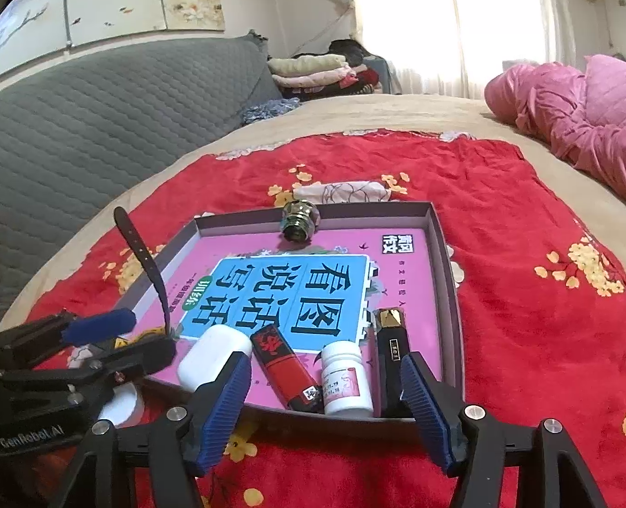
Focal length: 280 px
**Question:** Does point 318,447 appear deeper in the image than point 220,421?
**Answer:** Yes.

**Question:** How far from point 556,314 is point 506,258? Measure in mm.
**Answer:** 81

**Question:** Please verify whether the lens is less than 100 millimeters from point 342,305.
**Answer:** No.

